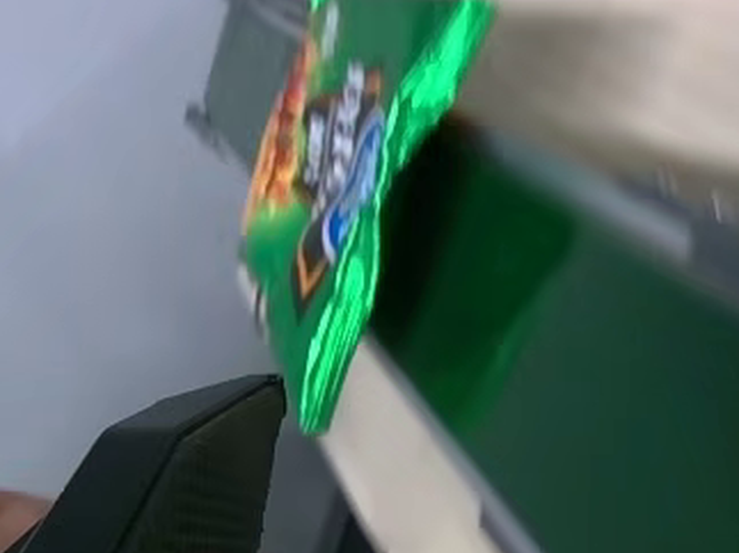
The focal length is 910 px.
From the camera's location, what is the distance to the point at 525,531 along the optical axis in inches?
8.29

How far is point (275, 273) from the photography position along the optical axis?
0.36m

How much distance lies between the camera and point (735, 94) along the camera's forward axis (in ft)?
0.93

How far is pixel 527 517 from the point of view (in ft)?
0.69

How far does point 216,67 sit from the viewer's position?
680 mm

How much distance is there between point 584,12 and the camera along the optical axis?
374mm

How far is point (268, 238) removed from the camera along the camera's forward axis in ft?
1.27

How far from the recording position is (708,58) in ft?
0.98
